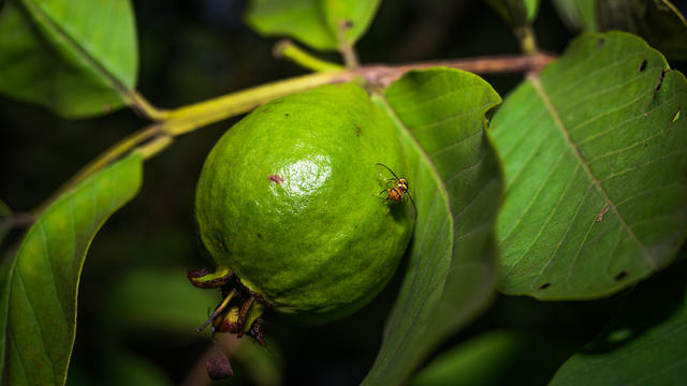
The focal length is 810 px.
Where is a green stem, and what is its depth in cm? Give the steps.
Location: (263, 97)
Edge pixels: (31, 212), (551, 58)
Size in pixels = √((551 − 31)² + (212 − 58)²) = 542 px
Real size ≈ 16.8 cm
Distance from the camera = focal length × real size / size in pixels = 810 × 16.8 / 542 = 25.1 cm
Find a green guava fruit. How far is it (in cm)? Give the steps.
Location: (303, 208)
Edge pixels: (240, 332), (363, 90)
Size in pixels = √((363 − 240)² + (332 − 90)²) = 271 px
Real size ≈ 6.8 cm
Distance from the camera = focal length × real size / size in pixels = 810 × 6.8 / 271 = 20.3 cm
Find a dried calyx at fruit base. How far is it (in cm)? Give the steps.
Location: (232, 306)
Edge pixels: (199, 270), (265, 345)
Size in pixels = √((265 − 199)² + (345 − 270)²) = 100 px
Real size ≈ 2.7 cm
Distance from the camera = focal length × real size / size in pixels = 810 × 2.7 / 100 = 21.9 cm
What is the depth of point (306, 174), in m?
0.20
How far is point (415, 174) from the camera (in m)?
0.22
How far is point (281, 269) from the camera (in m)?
0.20
